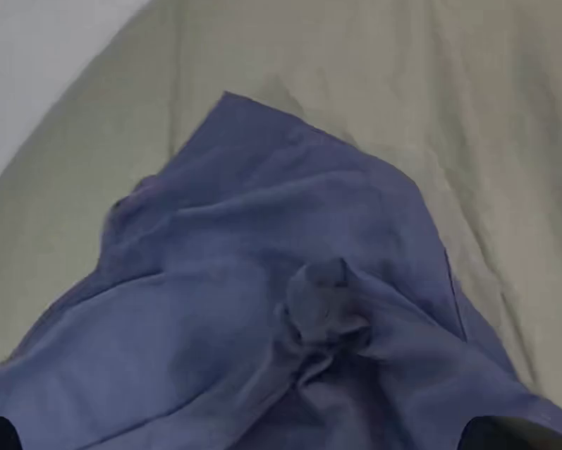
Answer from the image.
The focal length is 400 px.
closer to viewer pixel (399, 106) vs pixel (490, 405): Pixel (490, 405)
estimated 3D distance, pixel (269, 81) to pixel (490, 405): 33 centimeters
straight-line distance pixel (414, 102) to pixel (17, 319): 56 centimeters
